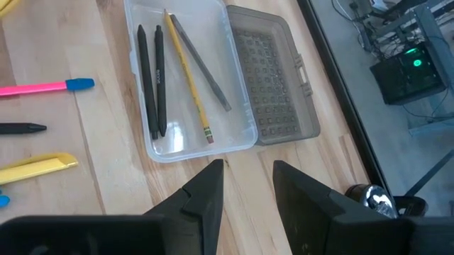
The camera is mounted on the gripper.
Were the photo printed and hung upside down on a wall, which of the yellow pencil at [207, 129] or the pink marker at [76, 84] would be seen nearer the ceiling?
The yellow pencil.
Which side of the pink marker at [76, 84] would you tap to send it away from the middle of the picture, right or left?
Right.
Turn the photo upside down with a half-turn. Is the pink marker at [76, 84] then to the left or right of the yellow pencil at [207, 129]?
Right.
